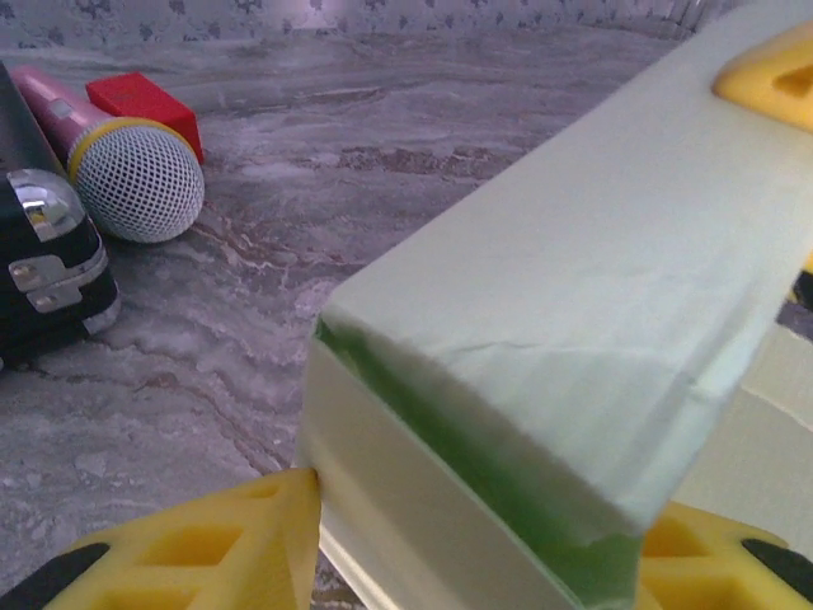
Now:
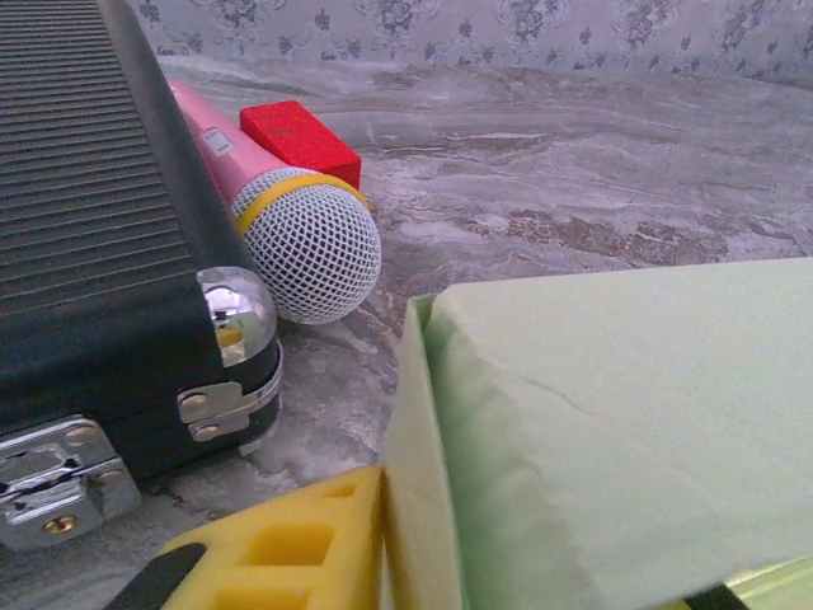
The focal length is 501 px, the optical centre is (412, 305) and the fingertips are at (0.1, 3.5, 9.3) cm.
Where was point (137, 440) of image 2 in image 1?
out of view
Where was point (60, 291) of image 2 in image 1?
out of view
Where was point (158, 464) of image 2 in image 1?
[8, 336]
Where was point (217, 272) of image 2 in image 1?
[24, 173]
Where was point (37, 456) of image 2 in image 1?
out of view
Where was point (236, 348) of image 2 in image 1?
[47, 225]
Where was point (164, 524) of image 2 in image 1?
[31, 389]
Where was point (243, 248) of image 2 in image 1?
[56, 165]
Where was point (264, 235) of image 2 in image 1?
[94, 169]
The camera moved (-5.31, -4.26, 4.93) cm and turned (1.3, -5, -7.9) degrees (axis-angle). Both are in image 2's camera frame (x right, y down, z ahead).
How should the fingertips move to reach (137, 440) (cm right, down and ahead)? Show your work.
In image 1: out of view, so can't triangulate
Estimated depth ≈ 10.7 cm
Right of the camera = (x − centre x) × depth ÷ focal length = (137 − 412) × 10.7 ÷ 501 = -5.9 cm
Down from the camera = (y − centre y) × depth ÷ focal length = (440 − 305) × 10.7 ÷ 501 = 2.9 cm
Offset = (right, down, depth) − fingertips = (-5.9, 2.9, 10.7) − (0.1, 3.5, 9.3) = (-6.0, -0.6, 1.4) cm
If I closed now, would that point be between the fingertips? no
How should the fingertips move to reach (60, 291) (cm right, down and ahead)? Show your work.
In image 1: out of view, so can't triangulate
Estimated depth ≈ 9.7 cm
Right of the camera = (x − centre x) × depth ÷ focal length = (60 − 412) × 9.7 ÷ 501 = -6.8 cm
Down from the camera = (y − centre y) × depth ÷ focal length = (291 − 305) × 9.7 ÷ 501 = -0.3 cm
Offset = (right, down, depth) − fingertips = (-6.8, -0.3, 9.7) − (0.1, 3.5, 9.3) = (-6.9, -3.8, 0.4) cm
If I closed now, would that point be between the fingertips? no
